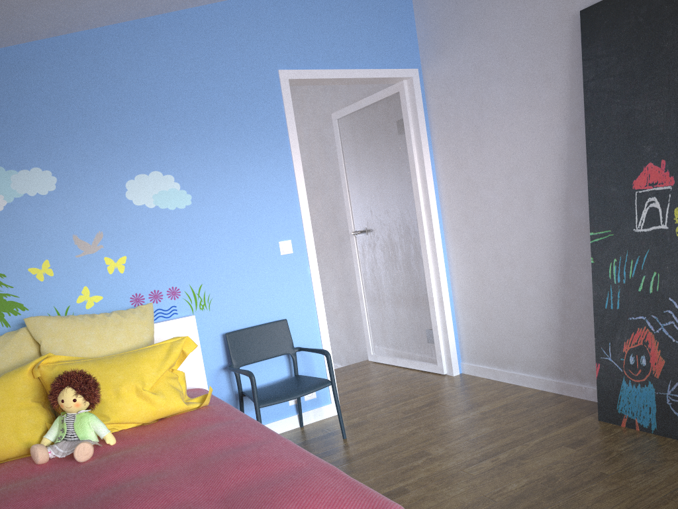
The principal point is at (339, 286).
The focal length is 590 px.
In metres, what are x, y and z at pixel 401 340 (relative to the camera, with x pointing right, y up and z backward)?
(0.49, -0.42, -4.55)

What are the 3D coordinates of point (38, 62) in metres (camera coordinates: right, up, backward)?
(-1.47, 1.10, -2.87)

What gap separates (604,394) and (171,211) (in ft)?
8.00

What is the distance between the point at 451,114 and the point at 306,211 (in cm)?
116

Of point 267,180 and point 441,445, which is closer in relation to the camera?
point 441,445

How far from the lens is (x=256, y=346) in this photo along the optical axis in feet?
11.0

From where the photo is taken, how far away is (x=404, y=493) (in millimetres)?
2497

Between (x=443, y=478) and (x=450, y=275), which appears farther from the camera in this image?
(x=450, y=275)

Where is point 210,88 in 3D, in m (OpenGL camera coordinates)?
(-0.72, 1.11, -3.28)

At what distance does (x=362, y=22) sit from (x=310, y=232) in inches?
55.3

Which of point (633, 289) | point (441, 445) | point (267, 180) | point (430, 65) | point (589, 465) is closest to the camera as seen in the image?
point (589, 465)

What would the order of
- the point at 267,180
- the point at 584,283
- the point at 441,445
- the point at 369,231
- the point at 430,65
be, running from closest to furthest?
the point at 441,445
the point at 584,283
the point at 267,180
the point at 430,65
the point at 369,231

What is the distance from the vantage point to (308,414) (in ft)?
11.8

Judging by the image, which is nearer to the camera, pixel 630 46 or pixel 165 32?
pixel 630 46

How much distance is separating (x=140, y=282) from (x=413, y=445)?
167 cm

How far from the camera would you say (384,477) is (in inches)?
106

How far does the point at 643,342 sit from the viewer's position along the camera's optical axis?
8.88 feet

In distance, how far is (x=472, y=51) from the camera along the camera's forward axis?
3.55 m

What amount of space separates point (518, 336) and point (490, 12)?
6.30ft

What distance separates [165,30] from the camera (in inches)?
124

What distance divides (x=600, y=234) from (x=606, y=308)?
36cm

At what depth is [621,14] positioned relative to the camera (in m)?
2.66

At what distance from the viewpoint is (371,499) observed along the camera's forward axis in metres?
1.56
